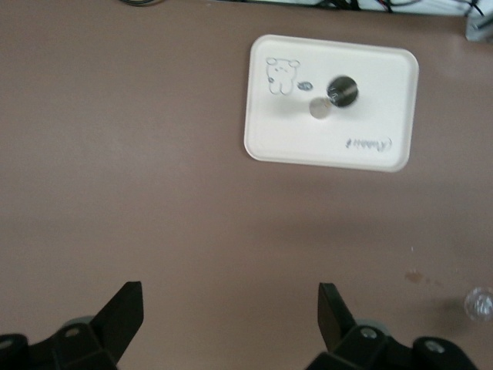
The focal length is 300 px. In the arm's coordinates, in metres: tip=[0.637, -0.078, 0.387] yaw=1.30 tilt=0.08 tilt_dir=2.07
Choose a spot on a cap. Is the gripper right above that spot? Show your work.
Cap: pixel (342, 91)
Spot straight below the gripper: (232, 215)
Offset right in the picture ≈ 0.162 m
Offset up in the picture ≈ 0.189 m
Picture right, in the arm's axes = (cos(yaw), sin(yaw)) = (cos(1.30), sin(1.30)) = (0.267, 0.964)
Picture up, in the arm's axes = (-sin(yaw), cos(yaw)) = (-0.964, 0.267)
Move = offset right × picture right + offset up × picture up = 0.162 × (0.267, 0.964) + 0.189 × (-0.964, 0.267) = (-0.139, 0.207) m
Goal = tip + move = (0.637, -0.078) + (-0.139, 0.207) = (0.498, 0.129) m
Length of the move = √((-0.139)² + 0.207²) = 0.249 m
Lined up (within 0.02 m)? 0.249 ≥ 0.02, so no
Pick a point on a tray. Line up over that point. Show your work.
Tray: pixel (308, 142)
Spot straight below the gripper: (232, 215)
Offset right in the picture ≈ 0.143 m
Offset up in the picture ≈ 0.129 m
Picture right, in the arm's axes = (cos(yaw), sin(yaw)) = (cos(1.30), sin(1.30)) = (0.267, 0.964)
Picture up, in the arm's axes = (-sin(yaw), cos(yaw)) = (-0.964, 0.267)
Move = offset right × picture right + offset up × picture up = 0.143 × (0.267, 0.964) + 0.129 × (-0.964, 0.267) = (-0.086, 0.172) m
Goal = tip + move = (0.637, -0.078) + (-0.086, 0.172) = (0.551, 0.094) m
Length of the move = √((-0.086)² + 0.172²) = 0.192 m
Already lined up (within 0.02 m)? 0.192 ≥ 0.02, so no
